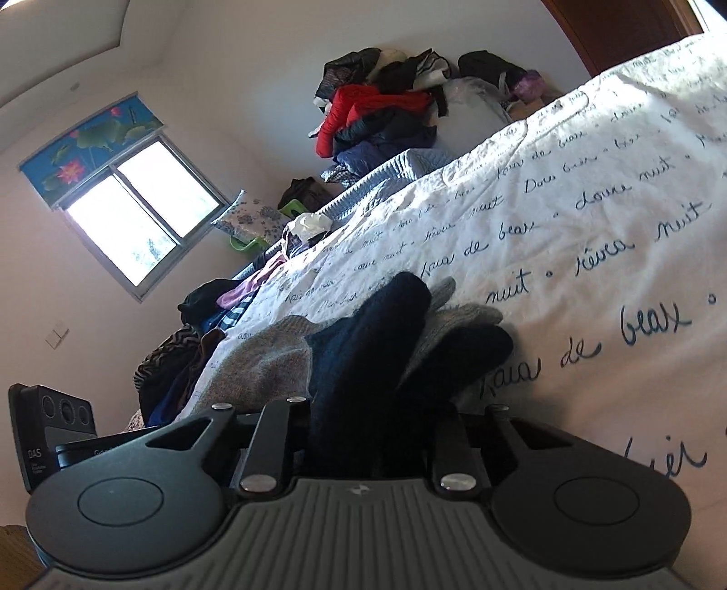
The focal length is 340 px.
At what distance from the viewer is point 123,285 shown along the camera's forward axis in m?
1.908

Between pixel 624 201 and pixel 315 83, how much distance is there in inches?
101.40

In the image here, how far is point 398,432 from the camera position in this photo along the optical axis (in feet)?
0.297

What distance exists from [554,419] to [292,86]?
2775mm

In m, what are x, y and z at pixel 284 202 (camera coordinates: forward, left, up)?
(2.710, 0.629, 0.848)

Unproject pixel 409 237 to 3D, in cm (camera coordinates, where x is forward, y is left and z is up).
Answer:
(40.3, -5.9, 8.0)

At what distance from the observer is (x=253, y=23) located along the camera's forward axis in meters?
1.870

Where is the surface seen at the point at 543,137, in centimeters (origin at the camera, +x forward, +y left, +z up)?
(32.6, -21.7, 19.7)

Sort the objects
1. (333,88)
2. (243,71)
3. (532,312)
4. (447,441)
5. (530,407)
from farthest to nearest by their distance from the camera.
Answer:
(243,71)
(333,88)
(532,312)
(530,407)
(447,441)

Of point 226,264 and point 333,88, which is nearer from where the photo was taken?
point 333,88

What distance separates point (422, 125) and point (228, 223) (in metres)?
1.508

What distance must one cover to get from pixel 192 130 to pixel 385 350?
321.9 centimetres

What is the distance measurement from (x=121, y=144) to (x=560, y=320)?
3.020 meters

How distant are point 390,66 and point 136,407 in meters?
2.611

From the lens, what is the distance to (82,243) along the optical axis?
173.3 centimetres

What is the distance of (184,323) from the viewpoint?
3.967ft

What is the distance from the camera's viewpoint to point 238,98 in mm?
2412

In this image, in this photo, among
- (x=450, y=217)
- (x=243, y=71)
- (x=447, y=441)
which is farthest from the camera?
(x=243, y=71)

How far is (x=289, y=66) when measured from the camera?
6.855 ft

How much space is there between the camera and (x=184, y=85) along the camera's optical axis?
95.83 inches

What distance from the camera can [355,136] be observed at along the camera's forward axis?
1.595 metres

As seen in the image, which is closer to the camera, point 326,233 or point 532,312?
point 532,312

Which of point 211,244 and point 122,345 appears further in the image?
point 211,244
